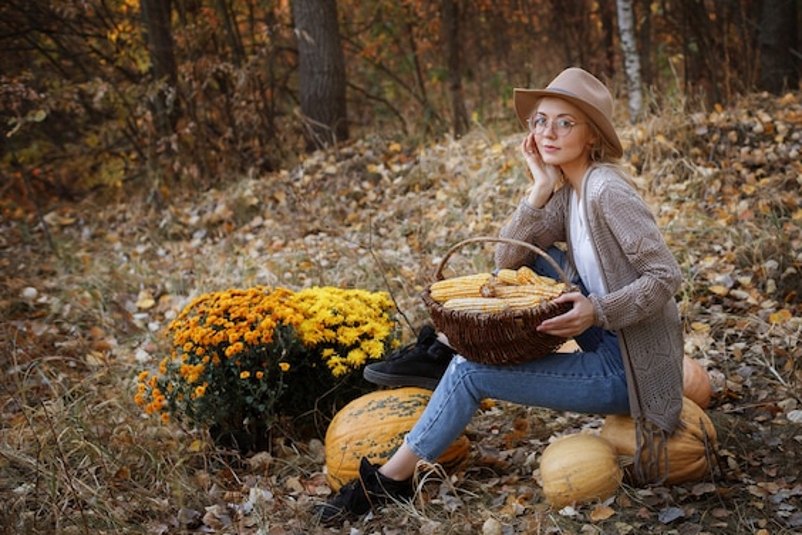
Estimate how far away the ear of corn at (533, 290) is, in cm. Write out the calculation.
Endpoints: (493, 292), (564, 291)
Real size ≈ 24.6 cm
Apparent size = √((564 - 493)² + (292 - 291)²) = 71 px
Focal length ≈ 860 px
Depth = focal length × real size / apparent size = 860 × 24.6 / 71 = 298.0 cm
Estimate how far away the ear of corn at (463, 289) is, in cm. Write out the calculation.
Endpoints: (429, 289), (491, 279)
Real size ≈ 22.6 cm
Apparent size = √((491 - 429)² + (289 - 279)²) = 63 px
Depth = focal length × real size / apparent size = 860 × 22.6 / 63 = 308.5 cm
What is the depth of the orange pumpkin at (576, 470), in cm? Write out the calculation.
Endpoints: (539, 471), (622, 471)
Real size ≈ 29.8 cm
Apparent size = 622 - 539 = 83 px
Depth = focal length × real size / apparent size = 860 × 29.8 / 83 = 308.8 cm
